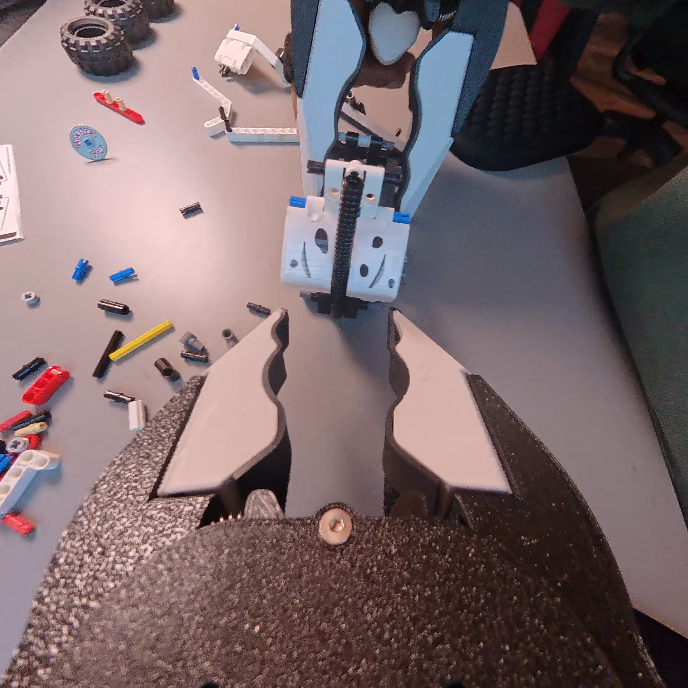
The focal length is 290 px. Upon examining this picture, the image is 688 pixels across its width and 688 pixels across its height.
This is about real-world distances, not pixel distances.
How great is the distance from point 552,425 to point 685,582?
10.1 centimetres

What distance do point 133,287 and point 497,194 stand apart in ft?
1.037

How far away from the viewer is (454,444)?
0.072m

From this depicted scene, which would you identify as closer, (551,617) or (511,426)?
(551,617)

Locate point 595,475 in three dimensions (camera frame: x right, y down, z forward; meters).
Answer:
(0.158, 0.083, 0.181)

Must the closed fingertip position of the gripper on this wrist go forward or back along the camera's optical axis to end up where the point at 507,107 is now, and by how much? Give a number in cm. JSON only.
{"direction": "forward", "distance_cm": 13.9}

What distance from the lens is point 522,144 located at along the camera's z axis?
10.78 inches

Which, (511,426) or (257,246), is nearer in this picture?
(511,426)

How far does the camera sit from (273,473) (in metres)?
0.071

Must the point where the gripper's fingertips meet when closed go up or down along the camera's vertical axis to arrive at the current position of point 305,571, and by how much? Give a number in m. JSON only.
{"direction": "down", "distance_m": 0.051}

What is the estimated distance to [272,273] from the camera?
0.217 m

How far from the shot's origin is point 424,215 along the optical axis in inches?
9.97

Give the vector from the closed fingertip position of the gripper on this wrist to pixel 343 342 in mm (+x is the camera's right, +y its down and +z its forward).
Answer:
(-1, 13, 48)

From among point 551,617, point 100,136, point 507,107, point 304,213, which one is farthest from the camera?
point 507,107

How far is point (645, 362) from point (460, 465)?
8.67 inches

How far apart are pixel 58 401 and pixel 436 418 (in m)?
0.214

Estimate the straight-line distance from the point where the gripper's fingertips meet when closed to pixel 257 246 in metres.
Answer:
0.117

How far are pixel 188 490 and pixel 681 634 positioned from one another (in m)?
0.262

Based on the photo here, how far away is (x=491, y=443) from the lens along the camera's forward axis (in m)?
0.072

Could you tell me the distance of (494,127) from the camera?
10.87 inches

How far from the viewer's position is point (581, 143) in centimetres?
29.9

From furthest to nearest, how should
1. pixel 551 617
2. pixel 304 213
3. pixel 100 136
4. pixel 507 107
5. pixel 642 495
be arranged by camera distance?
pixel 507 107 → pixel 100 136 → pixel 642 495 → pixel 304 213 → pixel 551 617

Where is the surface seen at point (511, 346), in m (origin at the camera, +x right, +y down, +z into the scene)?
(0.123, 0.002, 0.211)

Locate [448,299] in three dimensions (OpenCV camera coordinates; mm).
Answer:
(80, -34, 222)

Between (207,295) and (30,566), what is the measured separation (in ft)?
0.547

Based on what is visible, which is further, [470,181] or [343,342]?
[470,181]

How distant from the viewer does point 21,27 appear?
11.86 inches
